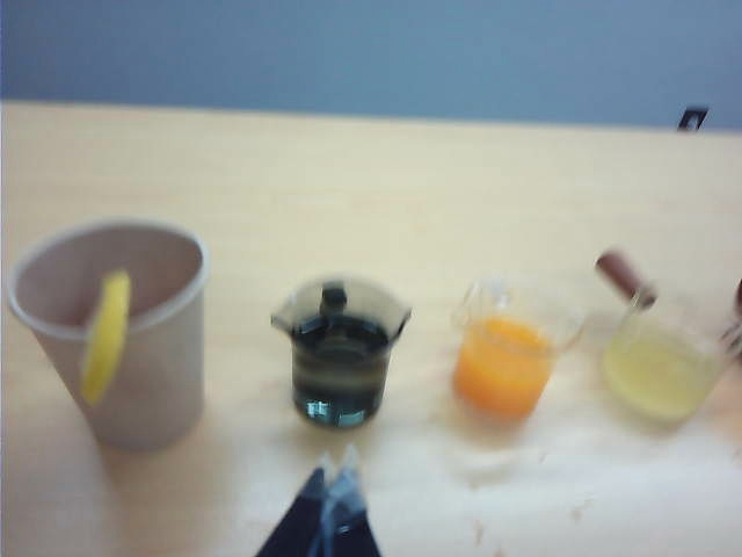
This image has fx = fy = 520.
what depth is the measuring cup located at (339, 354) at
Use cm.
24.7 cm
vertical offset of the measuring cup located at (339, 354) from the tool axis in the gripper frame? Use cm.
7.1 cm down
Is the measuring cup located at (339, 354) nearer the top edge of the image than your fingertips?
yes
